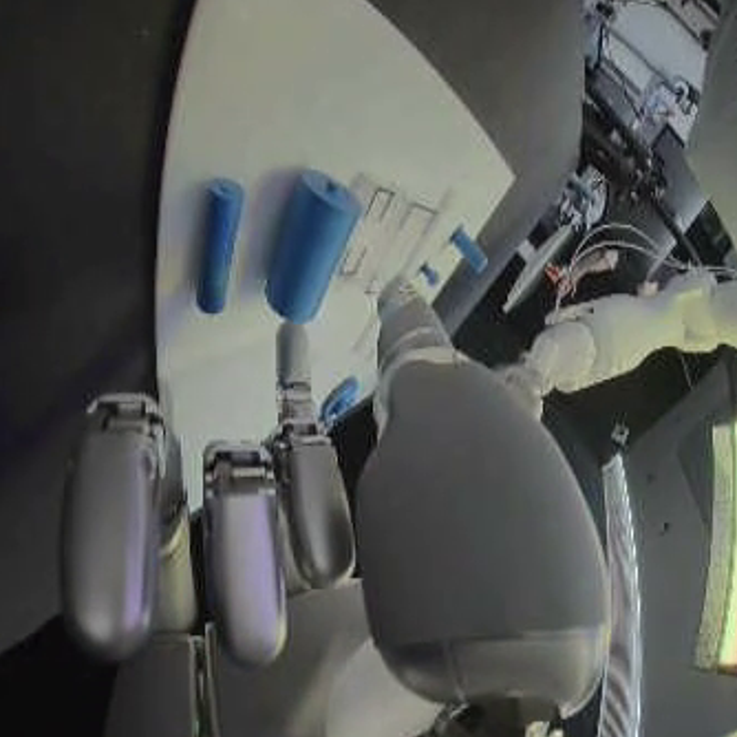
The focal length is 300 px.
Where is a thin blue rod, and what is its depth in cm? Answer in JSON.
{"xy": [219, 243], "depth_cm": 10.6}
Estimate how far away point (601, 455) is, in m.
2.40
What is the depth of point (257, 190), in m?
0.12
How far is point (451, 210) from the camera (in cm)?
25.6
